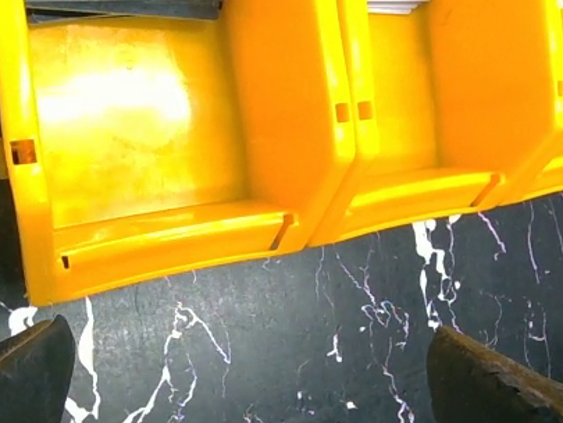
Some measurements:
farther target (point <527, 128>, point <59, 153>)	point <527, 128>
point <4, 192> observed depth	0.242 m
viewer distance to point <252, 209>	0.255 m
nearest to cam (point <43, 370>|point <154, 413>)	point <43, 370>
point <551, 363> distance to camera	0.408 m
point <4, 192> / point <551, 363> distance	0.357 m
